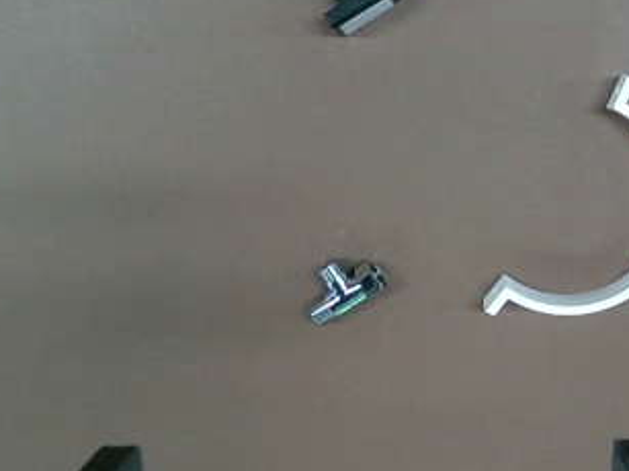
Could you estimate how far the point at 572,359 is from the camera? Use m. 0.58m.
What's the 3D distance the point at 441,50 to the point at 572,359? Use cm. 25cm.
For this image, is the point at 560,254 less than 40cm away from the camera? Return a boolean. False
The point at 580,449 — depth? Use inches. 23in.
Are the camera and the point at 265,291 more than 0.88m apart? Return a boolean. False
